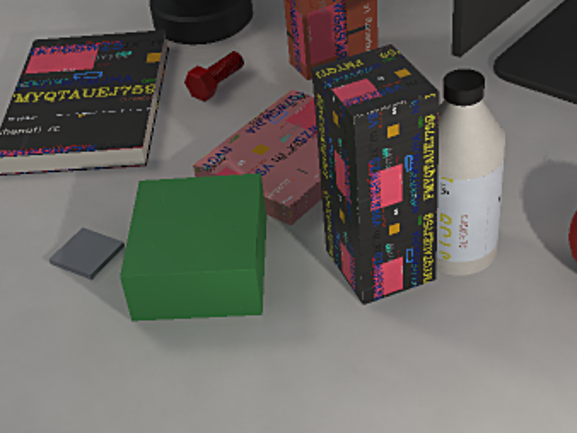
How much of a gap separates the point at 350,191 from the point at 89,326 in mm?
245

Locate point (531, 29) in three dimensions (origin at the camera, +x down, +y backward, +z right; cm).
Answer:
(-19.9, -109.2, 26.0)

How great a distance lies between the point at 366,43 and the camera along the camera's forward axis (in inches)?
42.57

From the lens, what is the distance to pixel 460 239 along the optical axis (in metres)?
0.802

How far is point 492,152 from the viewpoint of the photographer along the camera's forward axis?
0.757 metres

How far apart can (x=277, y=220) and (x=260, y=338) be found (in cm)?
14.4

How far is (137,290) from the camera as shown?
0.794 meters

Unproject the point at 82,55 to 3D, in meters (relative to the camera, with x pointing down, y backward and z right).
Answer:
(-0.177, -1.110, -0.226)

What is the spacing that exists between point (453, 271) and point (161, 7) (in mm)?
515

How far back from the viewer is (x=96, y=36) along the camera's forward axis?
3.738ft

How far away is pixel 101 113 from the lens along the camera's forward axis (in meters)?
1.018

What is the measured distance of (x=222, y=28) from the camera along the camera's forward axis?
44.89 inches

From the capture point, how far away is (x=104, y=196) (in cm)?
94.9
